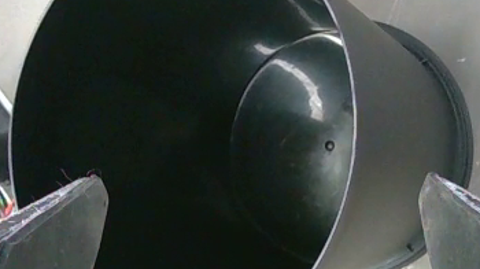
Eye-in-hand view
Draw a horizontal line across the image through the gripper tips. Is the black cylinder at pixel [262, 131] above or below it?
above
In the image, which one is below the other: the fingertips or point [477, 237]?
point [477, 237]
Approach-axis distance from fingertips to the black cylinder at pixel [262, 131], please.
23.3 cm
